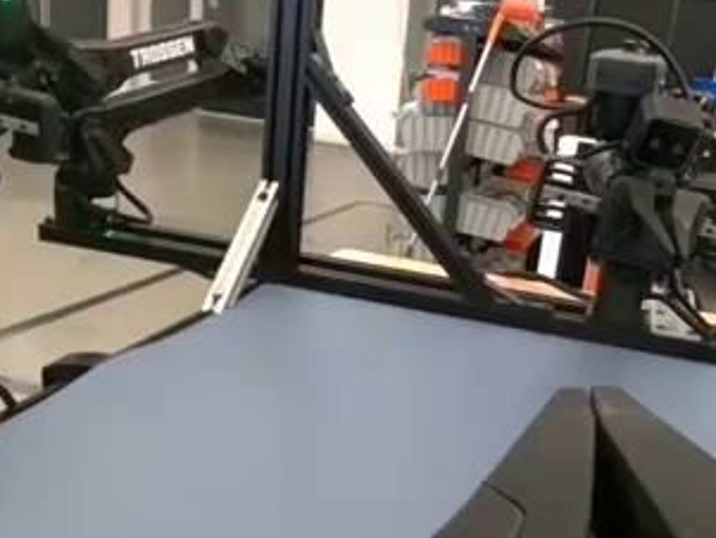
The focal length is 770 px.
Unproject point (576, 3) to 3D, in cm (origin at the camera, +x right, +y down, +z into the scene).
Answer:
(120.7, -146.8, 413.4)

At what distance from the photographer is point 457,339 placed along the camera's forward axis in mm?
738

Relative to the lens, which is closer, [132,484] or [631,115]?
[132,484]

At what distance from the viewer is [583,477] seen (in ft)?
0.237

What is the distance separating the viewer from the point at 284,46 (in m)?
0.781

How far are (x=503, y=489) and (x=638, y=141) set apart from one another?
1.787ft

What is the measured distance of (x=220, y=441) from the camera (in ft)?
1.710

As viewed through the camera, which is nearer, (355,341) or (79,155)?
(355,341)

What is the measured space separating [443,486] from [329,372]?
0.182m

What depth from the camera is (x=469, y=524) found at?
2.57 inches

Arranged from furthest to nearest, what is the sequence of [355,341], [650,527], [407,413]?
[355,341], [407,413], [650,527]

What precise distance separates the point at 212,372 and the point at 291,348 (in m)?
0.081

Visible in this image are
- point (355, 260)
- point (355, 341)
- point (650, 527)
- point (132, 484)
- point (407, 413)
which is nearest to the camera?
point (650, 527)

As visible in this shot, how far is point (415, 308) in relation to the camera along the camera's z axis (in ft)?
2.636

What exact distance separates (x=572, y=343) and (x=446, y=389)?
0.187 m

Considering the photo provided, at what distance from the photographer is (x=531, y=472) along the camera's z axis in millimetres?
75

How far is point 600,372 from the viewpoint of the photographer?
2.190 ft

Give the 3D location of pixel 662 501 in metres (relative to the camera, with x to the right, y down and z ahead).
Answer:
(0.028, 0.021, 0.067)

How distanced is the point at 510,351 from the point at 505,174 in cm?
183.8

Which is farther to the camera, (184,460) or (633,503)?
(184,460)

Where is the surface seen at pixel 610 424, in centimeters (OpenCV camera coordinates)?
(2.9, 1.8, 8.6)

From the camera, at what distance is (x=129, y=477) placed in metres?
0.476

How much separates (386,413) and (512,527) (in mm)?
519
